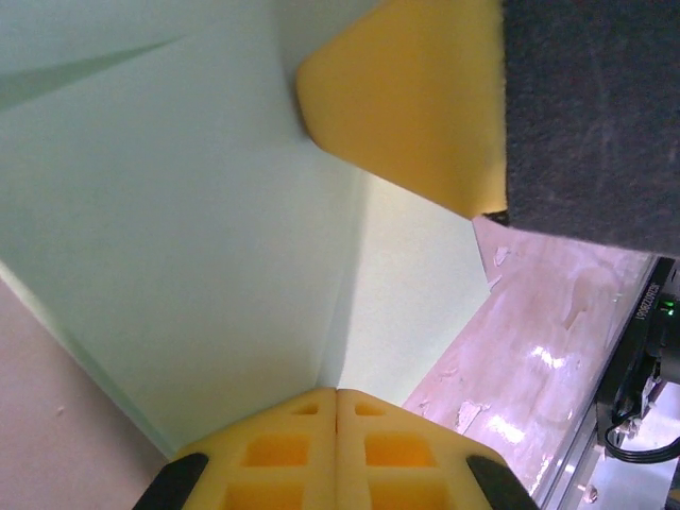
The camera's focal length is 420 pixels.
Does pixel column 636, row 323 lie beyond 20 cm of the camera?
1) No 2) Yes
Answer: 2
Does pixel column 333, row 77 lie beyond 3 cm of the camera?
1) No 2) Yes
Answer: 2
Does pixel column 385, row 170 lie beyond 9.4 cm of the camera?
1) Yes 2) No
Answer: 2
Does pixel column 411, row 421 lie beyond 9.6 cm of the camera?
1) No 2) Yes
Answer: 1
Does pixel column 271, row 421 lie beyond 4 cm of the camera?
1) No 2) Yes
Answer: 2
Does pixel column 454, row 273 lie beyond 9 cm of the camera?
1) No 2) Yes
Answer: 2
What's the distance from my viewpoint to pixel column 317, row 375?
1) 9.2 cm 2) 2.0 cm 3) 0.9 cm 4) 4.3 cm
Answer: 1
